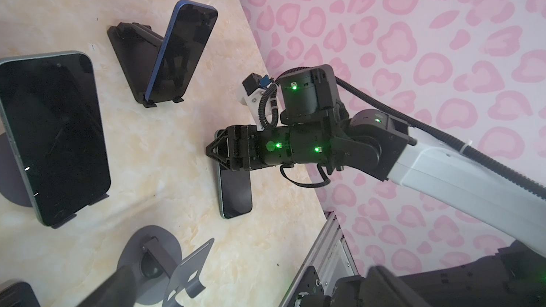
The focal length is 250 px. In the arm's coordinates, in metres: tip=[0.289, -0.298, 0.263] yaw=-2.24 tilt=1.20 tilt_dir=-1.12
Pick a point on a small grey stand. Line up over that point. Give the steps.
Small grey stand: at (148, 251)
Where the gripper would land: (54, 290)
Gap right in the image ≈ 0.081 m
Gap up in the image ≈ 0.039 m
Image right, in the arm's axes = (cos(yaw), sin(yaw)) = (cos(-2.24), sin(-2.24)) = (-0.620, -0.784)
Image up, in the arm's axes = (-sin(yaw), cos(yaw)) = (0.784, -0.620)
Move = gap right · image right + gap up · image up = 0.081 · (-0.620, -0.784) + 0.039 · (0.784, -0.620) = (-0.020, -0.088) m
New position = tip + move = (0.289, -0.298) + (-0.020, -0.088) = (0.269, -0.386) m
Distance to move = √((-0.020)² + (-0.088)²) = 0.090 m
Lined up to begin with (within 0.02 m)? 0.090 ≥ 0.02, so no
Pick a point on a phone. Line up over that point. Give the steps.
Phone: at (43, 88)
Where the gripper would land: (54, 290)
Gap right in the image ≈ -0.076 m
Gap up in the image ≈ 0.128 m
Image right, in the arm's axes = (cos(yaw), sin(yaw)) = (cos(-2.24), sin(-2.24)) = (-0.620, -0.784)
Image up, in the arm's axes = (-sin(yaw), cos(yaw)) = (0.784, -0.620)
Move = gap right · image right + gap up · image up = -0.076 · (-0.620, -0.784) + 0.128 · (0.784, -0.620) = (0.147, -0.020) m
New position = tip + move = (0.289, -0.298) + (0.147, -0.020) = (0.436, -0.318) m
Distance to move = √(0.147² + (-0.020)²) = 0.148 m
Lined up to begin with (within 0.02 m)? 0.148 ≥ 0.02, so no
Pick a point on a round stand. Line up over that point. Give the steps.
Round stand: at (1, 165)
Where the gripper would land: (54, 290)
Gap right in the image ≈ -0.077 m
Gap up in the image ≈ 0.099 m
Image right, in the arm's axes = (cos(yaw), sin(yaw)) = (cos(-2.24), sin(-2.24)) = (-0.620, -0.784)
Image up, in the arm's axes = (-sin(yaw), cos(yaw)) = (0.784, -0.620)
Move = gap right · image right + gap up · image up = -0.077 · (-0.620, -0.784) + 0.099 · (0.784, -0.620) = (0.125, -0.001) m
New position = tip + move = (0.289, -0.298) + (0.125, -0.001) = (0.414, -0.299) m
Distance to move = √(0.125² + (-0.001)²) = 0.125 m
Lined up to begin with (within 0.02 m)? 0.125 ≥ 0.02, so no
